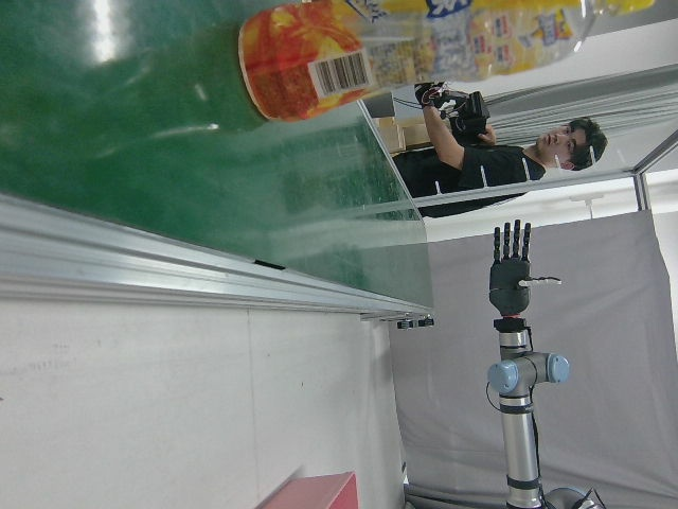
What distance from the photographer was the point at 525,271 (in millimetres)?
1378

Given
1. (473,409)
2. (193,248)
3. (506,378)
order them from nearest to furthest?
(193,248) < (506,378) < (473,409)

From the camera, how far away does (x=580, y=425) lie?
1623 mm

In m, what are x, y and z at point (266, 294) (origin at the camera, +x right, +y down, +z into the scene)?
(-0.044, 0.023, 0.288)

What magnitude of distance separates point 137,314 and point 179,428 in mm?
137

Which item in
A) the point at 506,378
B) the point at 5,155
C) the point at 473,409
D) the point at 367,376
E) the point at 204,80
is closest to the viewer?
the point at 5,155

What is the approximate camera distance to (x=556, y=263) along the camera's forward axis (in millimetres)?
1708

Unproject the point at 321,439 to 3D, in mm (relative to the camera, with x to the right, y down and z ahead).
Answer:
(-38, 363, 958)

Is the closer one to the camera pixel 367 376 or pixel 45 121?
pixel 45 121

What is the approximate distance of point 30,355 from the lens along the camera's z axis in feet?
1.176

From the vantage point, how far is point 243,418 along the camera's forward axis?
0.661 m

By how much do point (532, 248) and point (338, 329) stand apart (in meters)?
0.916

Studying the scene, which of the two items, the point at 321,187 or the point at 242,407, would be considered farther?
the point at 242,407

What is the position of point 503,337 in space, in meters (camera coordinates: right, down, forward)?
(0.461, 0.236, 1.382)

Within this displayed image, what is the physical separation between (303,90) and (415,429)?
65.97 inches

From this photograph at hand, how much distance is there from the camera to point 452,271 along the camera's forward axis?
1.792 meters

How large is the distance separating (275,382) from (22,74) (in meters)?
0.692

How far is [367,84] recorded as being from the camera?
0.276 m

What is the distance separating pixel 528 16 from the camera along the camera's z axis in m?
0.239

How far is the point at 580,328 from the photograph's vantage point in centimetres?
166.1

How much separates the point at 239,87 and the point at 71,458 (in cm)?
31.7

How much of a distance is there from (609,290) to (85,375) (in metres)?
1.672
